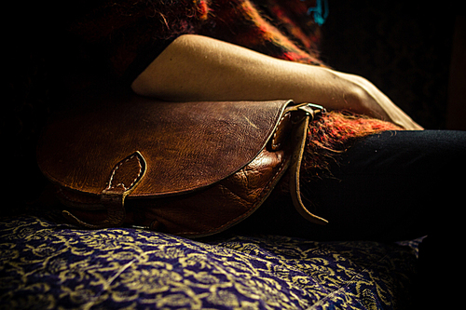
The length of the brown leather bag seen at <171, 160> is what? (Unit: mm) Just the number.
245
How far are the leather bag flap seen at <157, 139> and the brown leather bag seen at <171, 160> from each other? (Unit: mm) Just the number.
32
